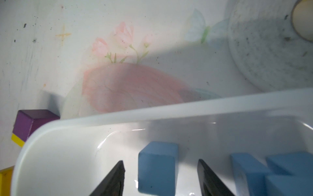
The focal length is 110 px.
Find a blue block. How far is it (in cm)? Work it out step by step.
Pixel: (157, 168)
Endpoints: (138, 168), (177, 169)
Size in the image = sqrt((177 - 138)**2 + (169 - 168)**2) = 39 px
Real size ~ 3.0 cm
Depth = focal length * real size / size in the image = 110 * 3.0 / 39 = 8.5 cm
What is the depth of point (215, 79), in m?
0.104
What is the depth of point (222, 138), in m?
0.097
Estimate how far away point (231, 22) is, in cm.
10.3
